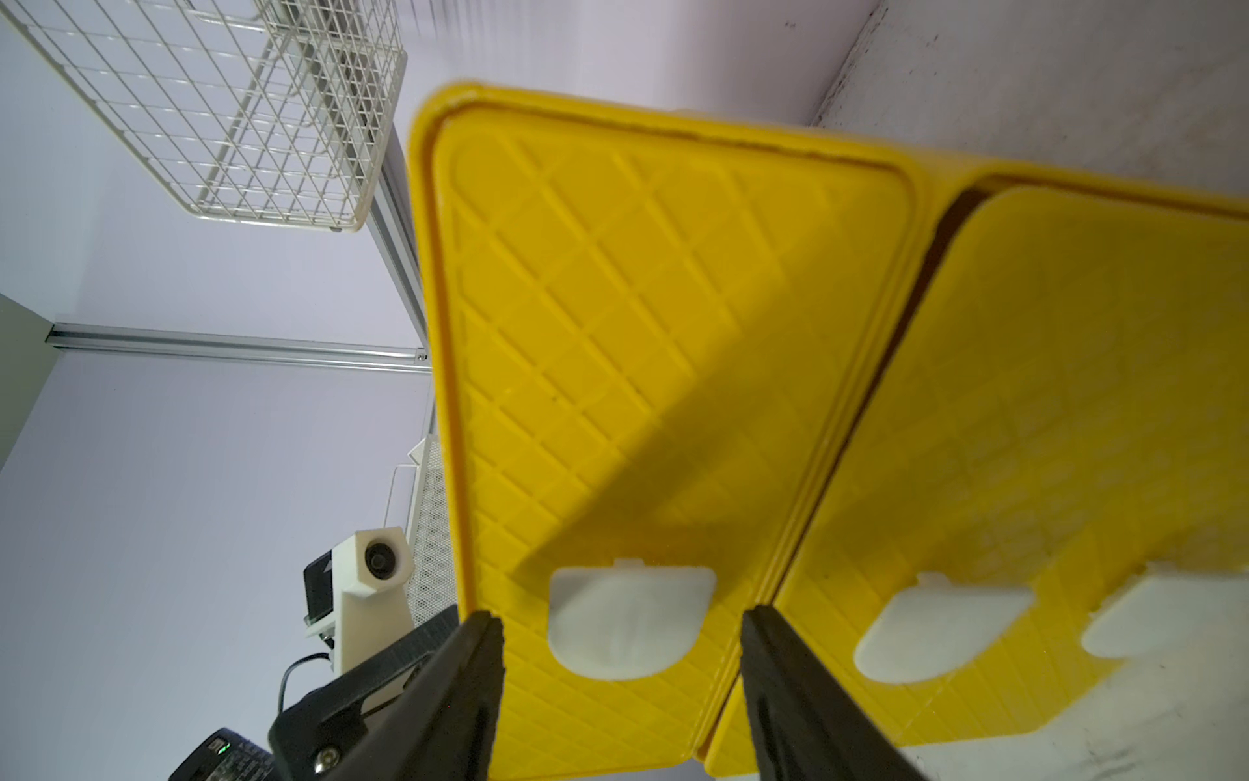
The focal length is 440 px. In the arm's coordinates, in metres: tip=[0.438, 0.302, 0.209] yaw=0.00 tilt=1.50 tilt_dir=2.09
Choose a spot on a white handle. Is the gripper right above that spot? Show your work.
White handle: pixel (631, 628)
Spot straight below the gripper: (676, 632)
Error right in the image ≈ 0.000 m
Error up in the image ≈ 0.001 m
Image right, in the arm's axes = (cos(yaw), sin(yaw)) = (cos(0.00), sin(0.00)) = (1.000, 0.000)
Image up, in the arm's axes = (-sin(yaw), cos(yaw)) = (0.000, 1.000)
Move = error right · image right + error up · image up = 0.000 · (1.000, 0.000) + 0.001 · (0.000, 1.000) = (0.000, 0.001) m
New position = tip + move = (0.438, 0.302) + (0.000, 0.001) = (0.438, 0.303) m
Distance to move = √(0.000² + 0.001²) = 0.001 m
Lined up (within 0.02 m)? 0.001 < 0.02, so yes
